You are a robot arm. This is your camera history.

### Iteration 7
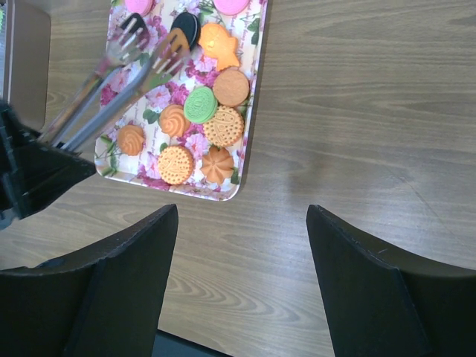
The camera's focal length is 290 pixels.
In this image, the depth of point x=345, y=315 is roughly 9.5 centimeters.
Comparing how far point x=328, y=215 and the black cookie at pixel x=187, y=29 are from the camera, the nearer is point x=328, y=215.

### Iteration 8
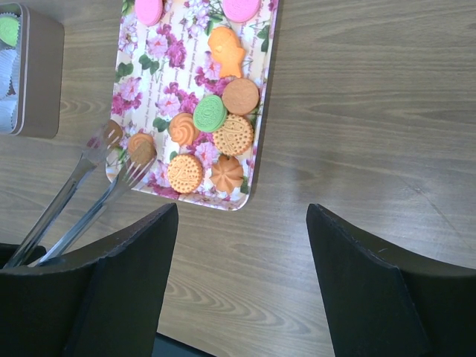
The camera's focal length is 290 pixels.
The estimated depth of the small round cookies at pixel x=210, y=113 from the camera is 33.2 centimeters.
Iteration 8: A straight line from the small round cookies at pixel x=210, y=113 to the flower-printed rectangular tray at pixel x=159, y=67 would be 10.9 centimeters long.
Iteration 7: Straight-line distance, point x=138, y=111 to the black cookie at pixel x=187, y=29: 12.1 centimeters.
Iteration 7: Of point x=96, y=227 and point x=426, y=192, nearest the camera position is point x=426, y=192.
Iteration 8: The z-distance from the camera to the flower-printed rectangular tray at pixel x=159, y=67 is 37.5 centimeters.
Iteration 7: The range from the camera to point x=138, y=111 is 38.3 centimeters.
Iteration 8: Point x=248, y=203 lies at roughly 34.2 centimeters from the camera.
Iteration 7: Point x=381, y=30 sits 28.9 centimeters from the camera.
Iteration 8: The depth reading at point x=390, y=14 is 28.0 centimeters.
